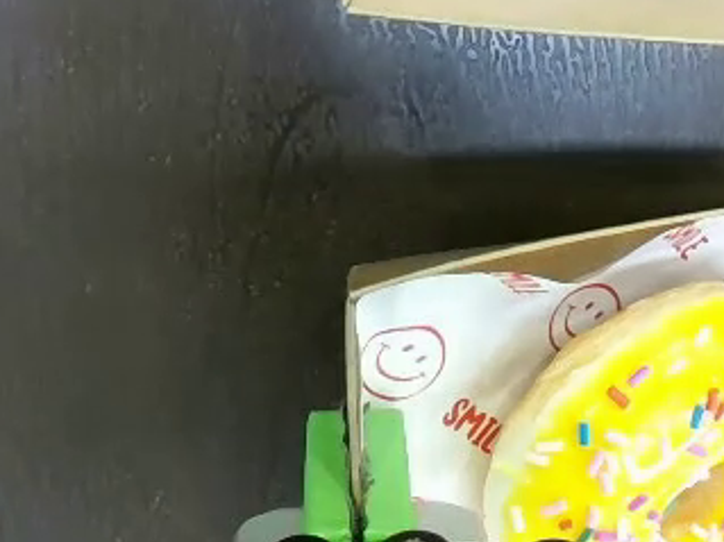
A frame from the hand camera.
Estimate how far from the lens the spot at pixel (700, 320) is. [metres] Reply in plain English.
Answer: In camera coordinates, the spot at pixel (700, 320) has a depth of 0.156m.
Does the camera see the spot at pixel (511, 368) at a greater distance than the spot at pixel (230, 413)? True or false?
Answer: False
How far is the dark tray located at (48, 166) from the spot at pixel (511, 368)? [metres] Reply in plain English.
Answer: The segment joining the dark tray located at (48, 166) and the spot at pixel (511, 368) has a length of 0.110m.
